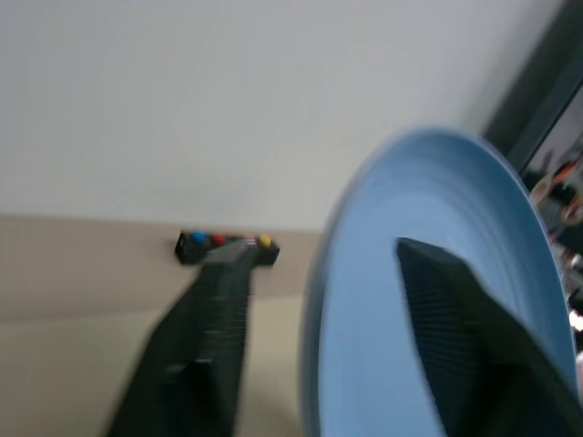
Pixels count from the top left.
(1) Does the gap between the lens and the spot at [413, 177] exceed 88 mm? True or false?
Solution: True.
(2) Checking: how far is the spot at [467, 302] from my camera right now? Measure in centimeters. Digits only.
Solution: 7.1
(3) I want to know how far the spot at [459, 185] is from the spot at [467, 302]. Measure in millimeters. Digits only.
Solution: 150
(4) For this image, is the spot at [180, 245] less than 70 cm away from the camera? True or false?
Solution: True.
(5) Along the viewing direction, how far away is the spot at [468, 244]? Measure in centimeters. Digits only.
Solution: 21.1
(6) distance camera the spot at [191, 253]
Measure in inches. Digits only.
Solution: 21.1
